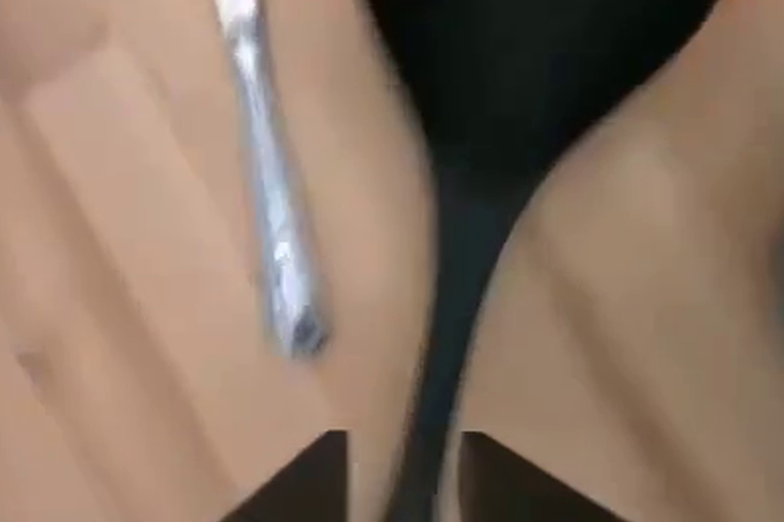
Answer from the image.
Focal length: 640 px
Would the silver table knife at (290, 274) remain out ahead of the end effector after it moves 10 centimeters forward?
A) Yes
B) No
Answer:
A
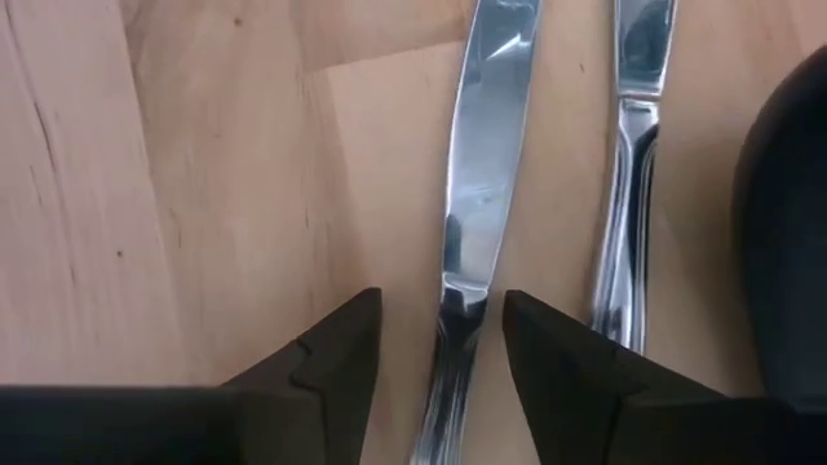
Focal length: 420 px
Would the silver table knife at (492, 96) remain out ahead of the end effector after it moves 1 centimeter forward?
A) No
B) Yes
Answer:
B
